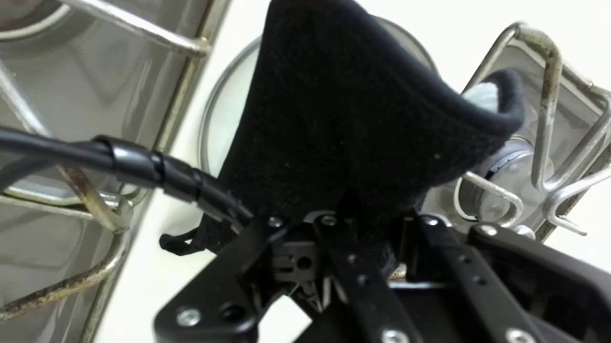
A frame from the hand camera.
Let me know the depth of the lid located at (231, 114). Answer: 20.2 cm
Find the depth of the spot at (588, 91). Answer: 28.7 cm
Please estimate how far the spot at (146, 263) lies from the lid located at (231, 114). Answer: 11.6 cm
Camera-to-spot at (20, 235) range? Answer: 21.1 cm
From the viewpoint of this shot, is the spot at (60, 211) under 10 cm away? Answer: No
